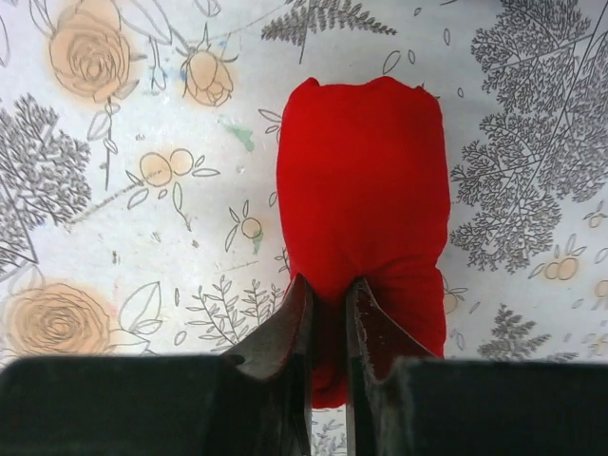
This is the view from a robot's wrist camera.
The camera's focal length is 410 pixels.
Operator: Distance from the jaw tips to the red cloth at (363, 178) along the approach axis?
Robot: 0.009 metres.
